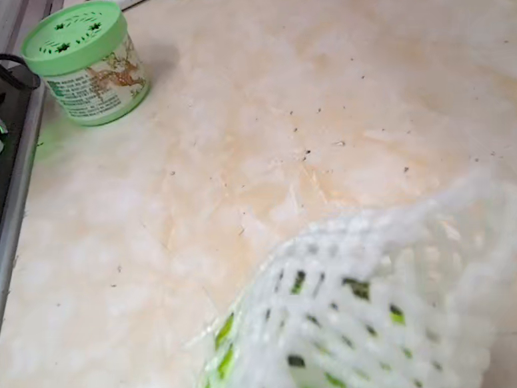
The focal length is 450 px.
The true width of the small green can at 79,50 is 5.8cm.
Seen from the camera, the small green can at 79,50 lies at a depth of 26.9cm.
